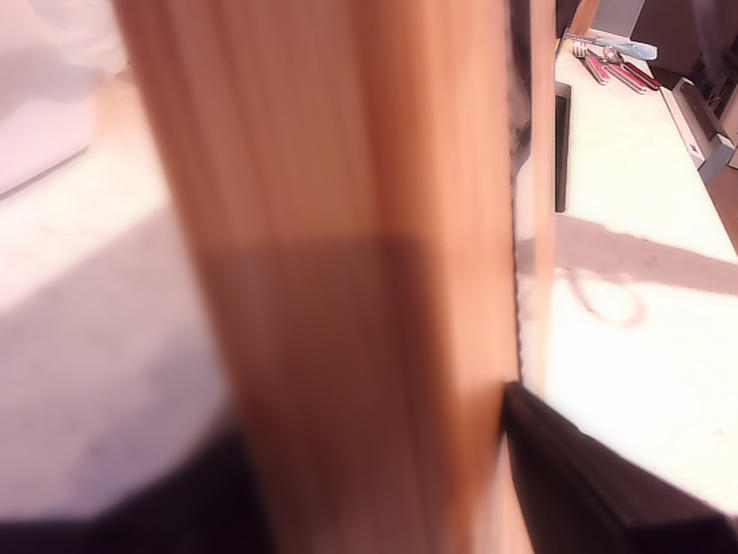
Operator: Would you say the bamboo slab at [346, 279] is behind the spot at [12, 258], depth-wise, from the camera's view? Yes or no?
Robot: No
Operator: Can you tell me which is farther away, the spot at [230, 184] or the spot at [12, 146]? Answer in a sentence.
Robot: Given the spot at [230, 184] and the spot at [12, 146], the farther one from the lens is the spot at [12, 146].
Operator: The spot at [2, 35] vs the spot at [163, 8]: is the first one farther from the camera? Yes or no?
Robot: Yes
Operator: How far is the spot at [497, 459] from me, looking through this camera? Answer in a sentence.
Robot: The distance between the camera and the spot at [497, 459] comes out to 111 mm.
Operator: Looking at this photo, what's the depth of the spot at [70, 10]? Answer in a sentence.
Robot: The range from the camera to the spot at [70, 10] is 311 mm.
